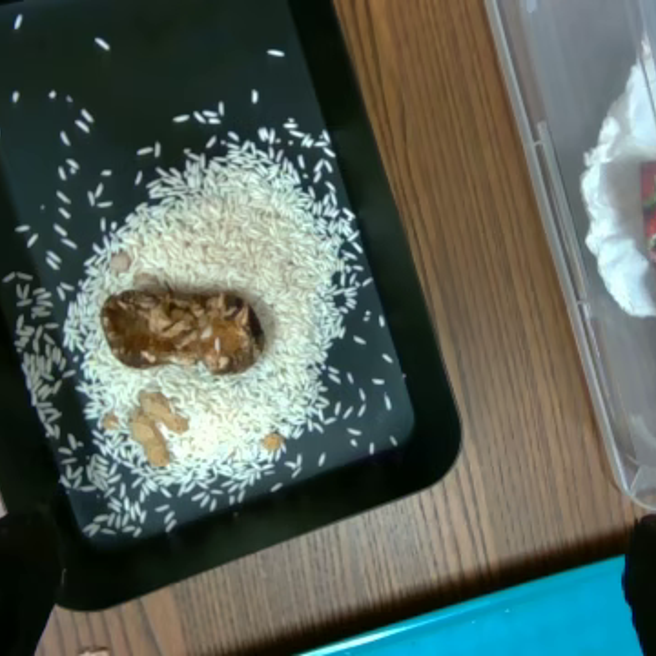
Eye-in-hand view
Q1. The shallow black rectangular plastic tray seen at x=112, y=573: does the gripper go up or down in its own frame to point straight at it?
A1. Down

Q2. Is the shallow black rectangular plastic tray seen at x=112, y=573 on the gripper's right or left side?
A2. Left

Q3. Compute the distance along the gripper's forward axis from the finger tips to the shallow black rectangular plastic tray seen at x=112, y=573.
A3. ~0.119 metres

